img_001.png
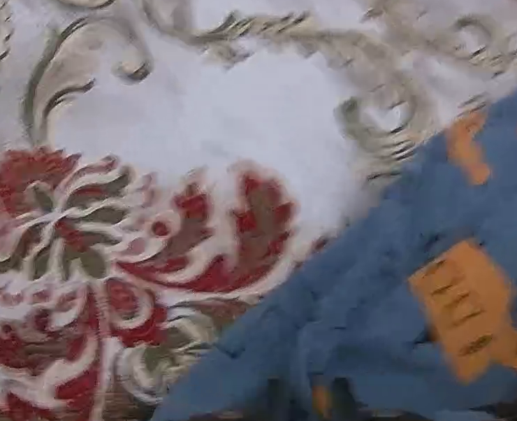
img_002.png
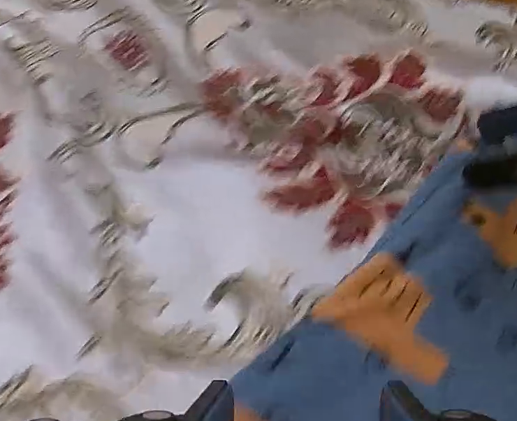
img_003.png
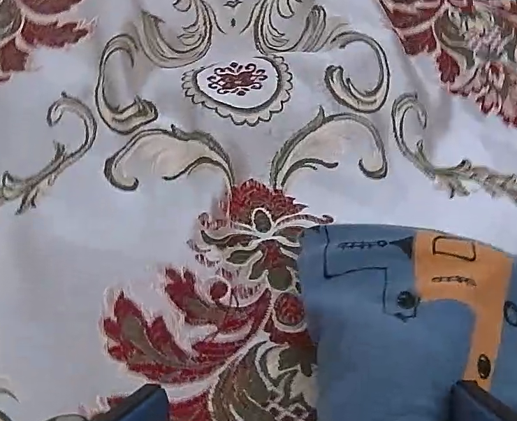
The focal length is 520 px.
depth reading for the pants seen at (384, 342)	14.6 cm.
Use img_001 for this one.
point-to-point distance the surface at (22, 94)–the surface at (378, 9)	20.0 cm.
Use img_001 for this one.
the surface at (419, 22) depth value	28.4 cm.
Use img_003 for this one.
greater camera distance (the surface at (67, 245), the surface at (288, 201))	The surface at (288, 201).
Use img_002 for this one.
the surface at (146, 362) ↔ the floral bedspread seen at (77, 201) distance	11.6 cm.
